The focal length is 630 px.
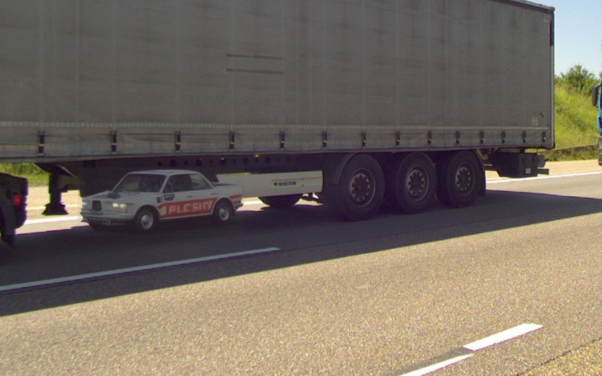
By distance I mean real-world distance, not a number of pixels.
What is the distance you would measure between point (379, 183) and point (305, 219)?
129 cm

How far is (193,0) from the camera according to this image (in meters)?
7.78

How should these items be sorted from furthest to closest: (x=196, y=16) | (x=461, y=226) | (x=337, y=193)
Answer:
(x=337, y=193) > (x=461, y=226) > (x=196, y=16)

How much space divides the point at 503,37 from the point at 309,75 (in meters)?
4.88

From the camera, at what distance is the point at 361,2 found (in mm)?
9480

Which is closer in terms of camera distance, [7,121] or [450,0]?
[7,121]

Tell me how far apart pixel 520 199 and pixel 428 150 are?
238 cm

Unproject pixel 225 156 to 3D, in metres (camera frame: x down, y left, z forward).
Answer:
(-0.41, 1.02, 8.62)

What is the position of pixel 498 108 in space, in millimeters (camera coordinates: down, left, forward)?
(-1473, -3802, 11852)

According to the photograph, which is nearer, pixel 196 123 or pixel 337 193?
pixel 196 123

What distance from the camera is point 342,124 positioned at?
9416 mm

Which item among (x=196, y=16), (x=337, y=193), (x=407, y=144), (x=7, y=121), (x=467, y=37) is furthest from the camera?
(x=467, y=37)

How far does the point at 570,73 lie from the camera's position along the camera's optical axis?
52.3 meters

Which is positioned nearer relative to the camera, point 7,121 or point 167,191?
point 7,121

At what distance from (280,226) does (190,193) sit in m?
1.70

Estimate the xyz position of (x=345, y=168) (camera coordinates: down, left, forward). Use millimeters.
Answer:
(-286, -686, 9685)

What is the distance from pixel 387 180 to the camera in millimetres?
10526

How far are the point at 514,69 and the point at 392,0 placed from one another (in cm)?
360

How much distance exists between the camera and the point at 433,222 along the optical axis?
9.54 meters

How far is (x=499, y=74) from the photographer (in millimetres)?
11809

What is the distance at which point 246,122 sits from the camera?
27.4 feet

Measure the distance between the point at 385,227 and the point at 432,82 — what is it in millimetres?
2945

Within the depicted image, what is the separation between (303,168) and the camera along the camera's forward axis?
32.5 ft
